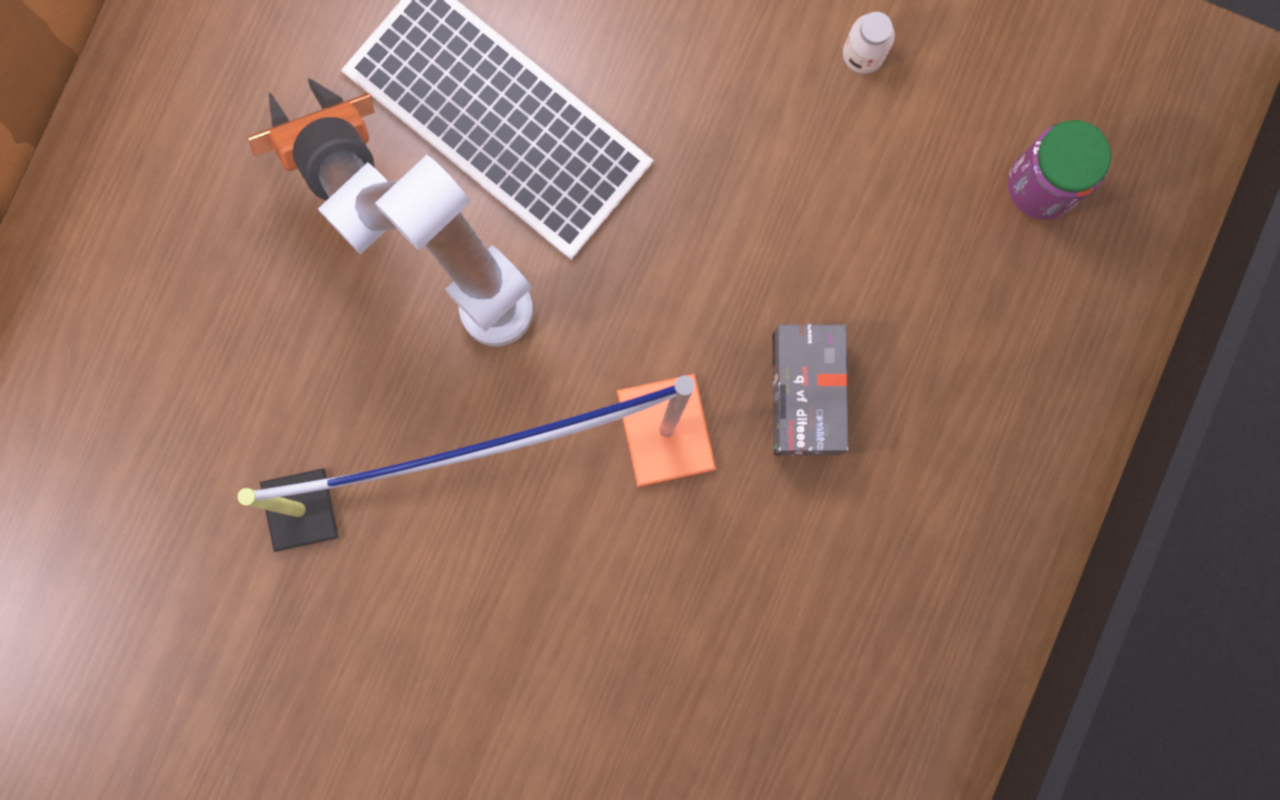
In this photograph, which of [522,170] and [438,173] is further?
[522,170]

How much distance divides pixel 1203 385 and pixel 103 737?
3.628 ft

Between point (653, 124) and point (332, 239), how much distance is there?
0.344 metres

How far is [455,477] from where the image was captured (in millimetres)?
1941

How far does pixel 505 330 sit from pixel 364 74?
0.299m

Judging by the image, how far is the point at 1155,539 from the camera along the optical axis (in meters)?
1.782

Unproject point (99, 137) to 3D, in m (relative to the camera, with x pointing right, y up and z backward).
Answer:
(-0.545, 0.265, -1.967)

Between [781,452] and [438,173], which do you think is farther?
[781,452]

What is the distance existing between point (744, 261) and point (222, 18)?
0.585 meters

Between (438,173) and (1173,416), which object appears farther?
(1173,416)

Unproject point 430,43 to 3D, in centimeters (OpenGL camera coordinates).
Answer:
(-21.1, 35.9, -196.5)

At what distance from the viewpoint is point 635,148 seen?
1.962 metres

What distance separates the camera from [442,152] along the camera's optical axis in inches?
77.14

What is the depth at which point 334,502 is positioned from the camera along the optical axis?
1937 mm

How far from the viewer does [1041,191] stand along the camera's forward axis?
187.7cm

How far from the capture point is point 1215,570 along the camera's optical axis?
276.9 cm

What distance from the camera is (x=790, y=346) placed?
1.888 metres
